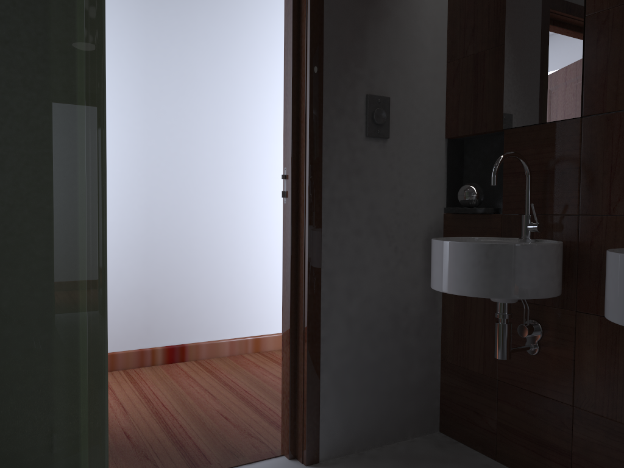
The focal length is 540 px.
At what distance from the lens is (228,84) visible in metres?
3.47

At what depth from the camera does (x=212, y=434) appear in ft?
7.55

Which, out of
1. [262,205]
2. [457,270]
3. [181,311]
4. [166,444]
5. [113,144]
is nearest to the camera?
[457,270]

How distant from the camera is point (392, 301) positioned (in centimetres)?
220

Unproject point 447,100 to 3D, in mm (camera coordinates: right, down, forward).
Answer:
(574, -563, 2287)

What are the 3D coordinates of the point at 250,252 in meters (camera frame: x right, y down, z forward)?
(-0.41, 0.12, 3.60)

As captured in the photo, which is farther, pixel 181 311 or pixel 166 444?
pixel 181 311

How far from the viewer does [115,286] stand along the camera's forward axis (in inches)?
125

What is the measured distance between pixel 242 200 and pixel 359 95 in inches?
64.5

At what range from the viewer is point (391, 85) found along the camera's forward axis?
2151mm

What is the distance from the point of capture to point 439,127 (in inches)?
90.0

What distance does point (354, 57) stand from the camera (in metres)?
2.06

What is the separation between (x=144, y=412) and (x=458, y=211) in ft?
5.59

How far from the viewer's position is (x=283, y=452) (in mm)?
2125

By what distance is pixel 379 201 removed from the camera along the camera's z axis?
84.5 inches

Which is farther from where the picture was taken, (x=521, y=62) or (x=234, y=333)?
(x=234, y=333)

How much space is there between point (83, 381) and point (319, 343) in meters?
1.19

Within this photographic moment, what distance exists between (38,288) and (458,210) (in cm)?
159

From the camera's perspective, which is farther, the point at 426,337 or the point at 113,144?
the point at 113,144

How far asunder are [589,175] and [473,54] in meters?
0.72

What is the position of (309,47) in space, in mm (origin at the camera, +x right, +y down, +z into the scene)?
(-10, -679, 1966)

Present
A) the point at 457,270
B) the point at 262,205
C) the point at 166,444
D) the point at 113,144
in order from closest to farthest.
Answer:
the point at 457,270 → the point at 166,444 → the point at 113,144 → the point at 262,205

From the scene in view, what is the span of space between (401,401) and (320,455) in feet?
1.36
